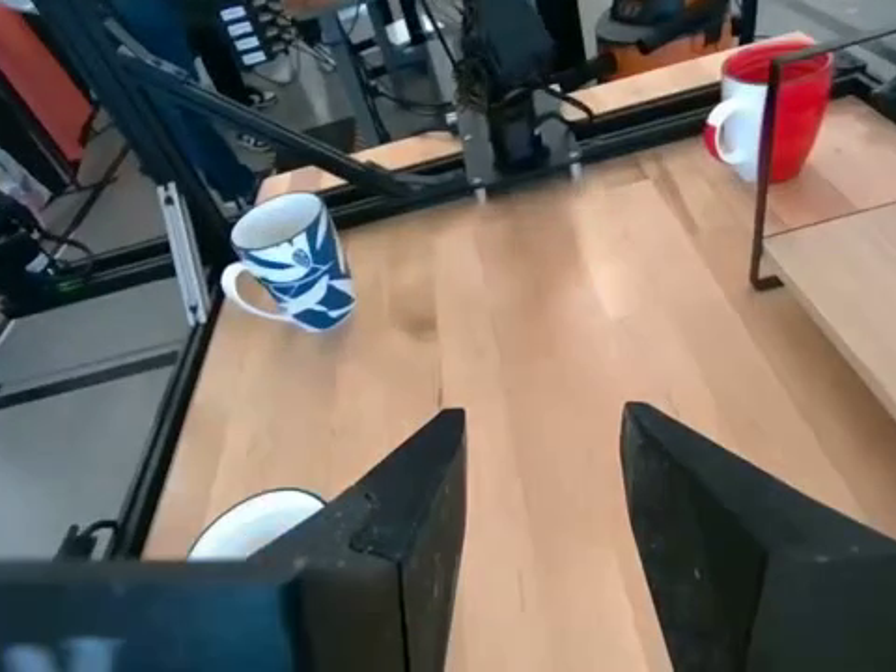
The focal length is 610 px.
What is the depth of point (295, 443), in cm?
47.9
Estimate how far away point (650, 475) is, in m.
0.091
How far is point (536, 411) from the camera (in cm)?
44.4
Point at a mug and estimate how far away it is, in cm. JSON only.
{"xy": [288, 249], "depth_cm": 49.5}
